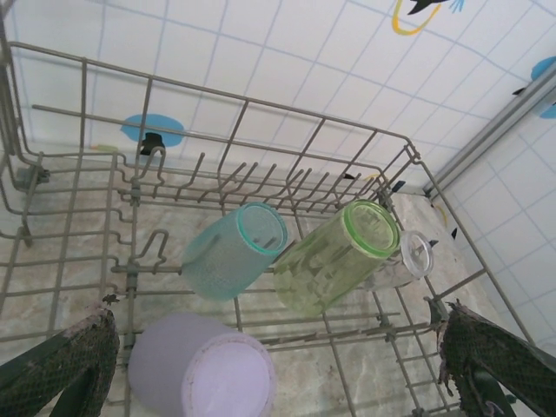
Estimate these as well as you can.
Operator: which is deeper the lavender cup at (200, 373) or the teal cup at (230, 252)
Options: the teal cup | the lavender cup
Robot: the teal cup
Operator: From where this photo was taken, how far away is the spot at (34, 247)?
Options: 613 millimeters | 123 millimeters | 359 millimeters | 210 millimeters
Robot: 359 millimeters
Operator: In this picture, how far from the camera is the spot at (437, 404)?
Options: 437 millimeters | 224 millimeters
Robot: 437 millimeters
